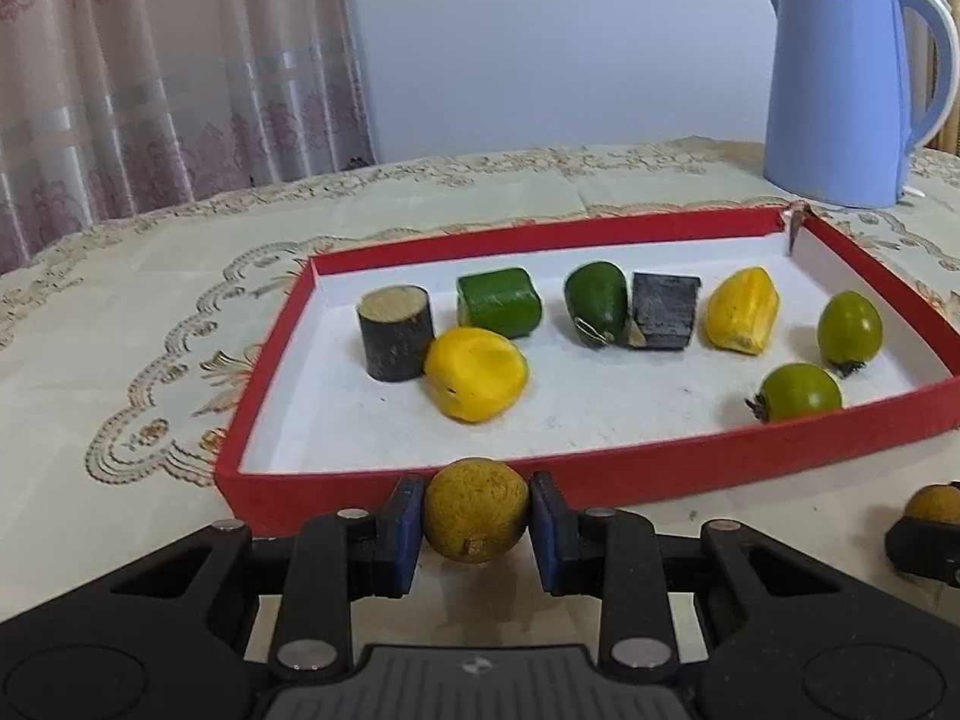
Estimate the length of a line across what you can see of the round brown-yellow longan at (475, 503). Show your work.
Physical size: about 2.7 cm
Opposite edges: (473, 564), (478, 458)
Size in the image = sqrt((478 - 473)^2 + (564 - 458)^2) = 106 px
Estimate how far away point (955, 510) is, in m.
0.130
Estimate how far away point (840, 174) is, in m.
0.435
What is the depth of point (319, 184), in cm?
60.7
